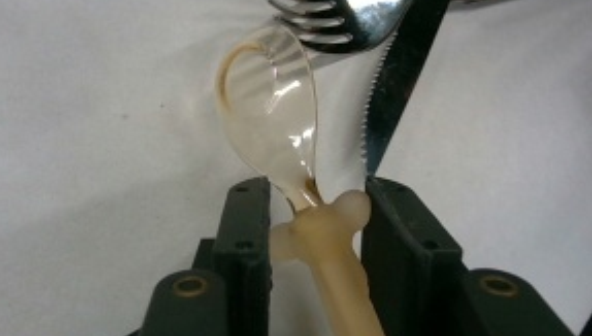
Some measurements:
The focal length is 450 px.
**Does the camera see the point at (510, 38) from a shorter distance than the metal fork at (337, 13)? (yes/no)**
No.

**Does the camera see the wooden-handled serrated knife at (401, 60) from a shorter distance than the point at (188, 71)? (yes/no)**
No.

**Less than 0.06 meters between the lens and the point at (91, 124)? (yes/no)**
No.

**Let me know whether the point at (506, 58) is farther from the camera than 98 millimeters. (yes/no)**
Yes.

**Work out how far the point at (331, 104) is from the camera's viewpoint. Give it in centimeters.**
14.5

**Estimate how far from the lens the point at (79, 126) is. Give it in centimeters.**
11.0

